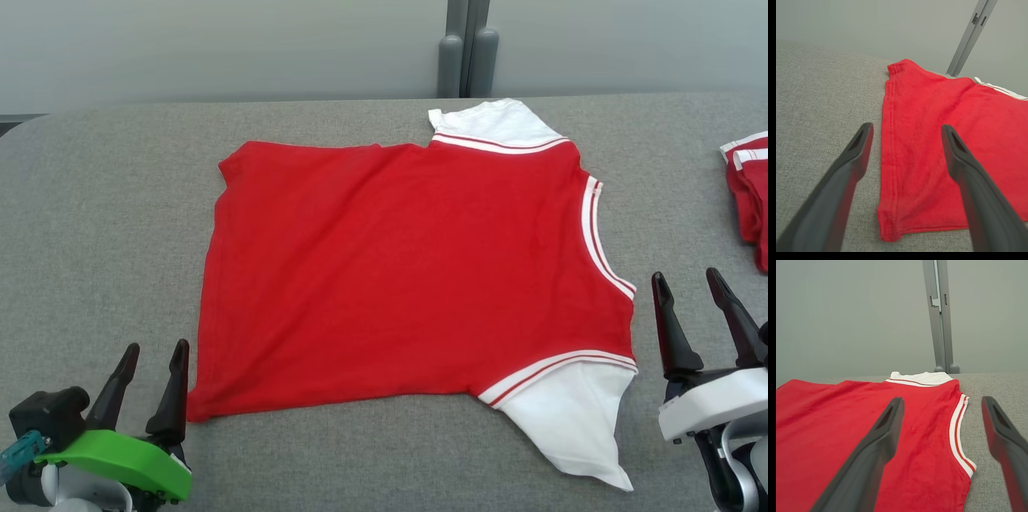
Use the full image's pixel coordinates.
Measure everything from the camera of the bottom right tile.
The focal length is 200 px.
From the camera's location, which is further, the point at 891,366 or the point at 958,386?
the point at 891,366

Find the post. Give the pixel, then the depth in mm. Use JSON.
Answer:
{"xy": [938, 303], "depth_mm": 654}

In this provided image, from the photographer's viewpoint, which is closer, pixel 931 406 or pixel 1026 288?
pixel 931 406

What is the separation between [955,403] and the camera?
1.052ft

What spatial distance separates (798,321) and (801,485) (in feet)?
2.495

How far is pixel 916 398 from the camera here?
349 millimetres

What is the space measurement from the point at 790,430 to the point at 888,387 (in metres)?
0.178

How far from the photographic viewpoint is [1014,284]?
0.554 m

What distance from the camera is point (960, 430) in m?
0.271

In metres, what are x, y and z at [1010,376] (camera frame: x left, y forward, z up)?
(-0.221, 0.369, 0.020)

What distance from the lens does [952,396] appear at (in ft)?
1.098

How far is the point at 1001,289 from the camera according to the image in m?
0.572

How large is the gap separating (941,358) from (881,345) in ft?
0.780

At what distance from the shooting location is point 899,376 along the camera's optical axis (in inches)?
17.97

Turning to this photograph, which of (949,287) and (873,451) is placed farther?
(949,287)

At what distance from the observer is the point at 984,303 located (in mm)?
609

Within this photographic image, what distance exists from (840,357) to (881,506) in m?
0.759

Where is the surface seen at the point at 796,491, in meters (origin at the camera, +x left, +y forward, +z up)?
(0.124, 0.250, -0.126)
